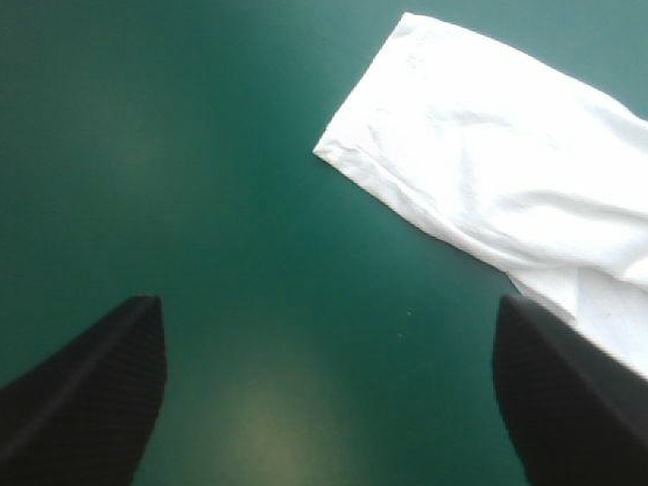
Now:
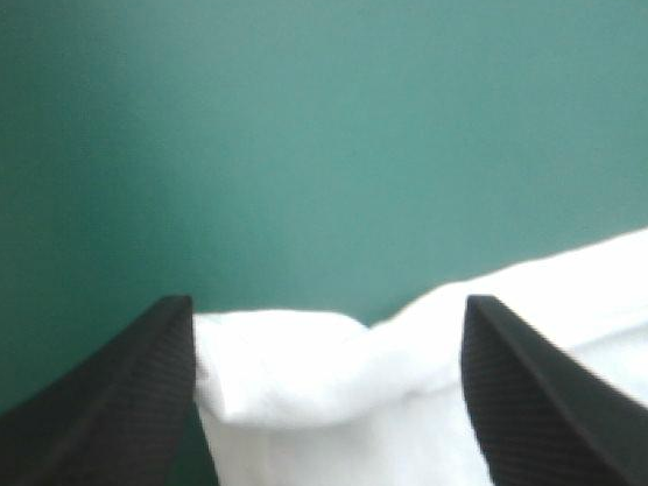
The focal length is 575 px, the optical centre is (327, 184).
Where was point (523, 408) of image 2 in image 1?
on the gripper
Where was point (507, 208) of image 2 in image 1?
out of view
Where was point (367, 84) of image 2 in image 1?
out of view
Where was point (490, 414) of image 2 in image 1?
on the gripper
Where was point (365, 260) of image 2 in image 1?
out of view
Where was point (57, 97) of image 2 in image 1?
out of view
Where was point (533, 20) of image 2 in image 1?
out of view
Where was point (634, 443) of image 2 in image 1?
on the gripper
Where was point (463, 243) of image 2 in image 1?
out of view
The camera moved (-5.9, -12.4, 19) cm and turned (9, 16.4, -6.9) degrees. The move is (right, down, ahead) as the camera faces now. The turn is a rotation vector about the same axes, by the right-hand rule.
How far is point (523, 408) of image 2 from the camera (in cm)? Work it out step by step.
In image 1: it moves with the camera, so can't triangulate
Depth by eye ~ 8.8 cm
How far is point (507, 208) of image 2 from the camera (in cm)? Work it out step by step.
In image 1: out of view, so can't triangulate
Depth by eye ~ 20.4 cm
